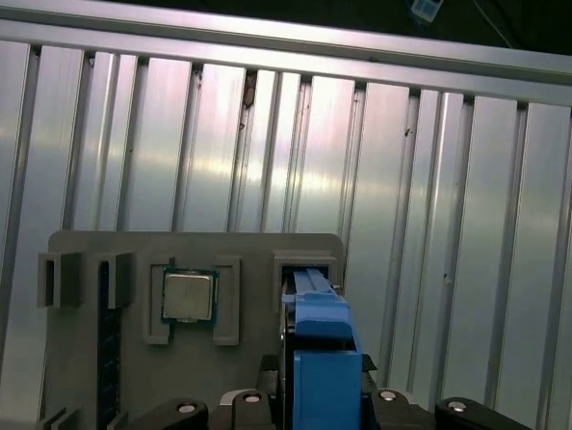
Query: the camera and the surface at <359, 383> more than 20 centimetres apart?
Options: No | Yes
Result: No
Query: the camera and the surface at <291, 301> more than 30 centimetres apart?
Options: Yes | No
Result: No
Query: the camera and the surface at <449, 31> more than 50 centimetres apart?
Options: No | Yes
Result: Yes
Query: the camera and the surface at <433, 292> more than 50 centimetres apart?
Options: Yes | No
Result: No
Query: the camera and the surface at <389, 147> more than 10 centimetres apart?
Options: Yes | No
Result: Yes
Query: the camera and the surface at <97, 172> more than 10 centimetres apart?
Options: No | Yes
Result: Yes
